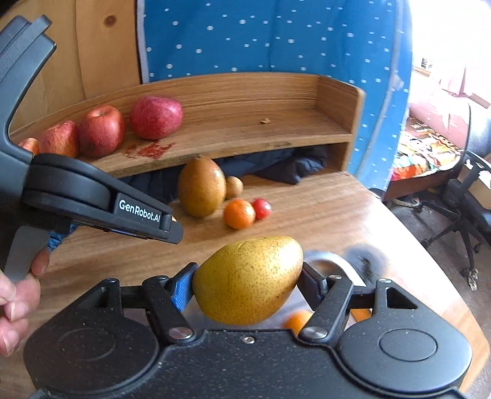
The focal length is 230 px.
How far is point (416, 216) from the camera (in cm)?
132.8
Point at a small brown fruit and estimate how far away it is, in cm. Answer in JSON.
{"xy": [234, 186], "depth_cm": 28.2}
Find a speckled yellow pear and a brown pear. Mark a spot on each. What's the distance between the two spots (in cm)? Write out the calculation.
Speckled yellow pear: pixel (245, 285), depth ≈ 10.3 cm
Brown pear: pixel (201, 190), depth ≈ 23.6 cm
Offset in the image plane ≈ 7.3 cm
Depth offset = 23.6 − 10.3 = 13.3 cm
Total distance = √(offset in the image plane² + depth offset²) = √(7.3² + 13.3²) = 15.2 cm
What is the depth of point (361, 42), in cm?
27.3
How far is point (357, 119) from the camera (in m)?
0.290
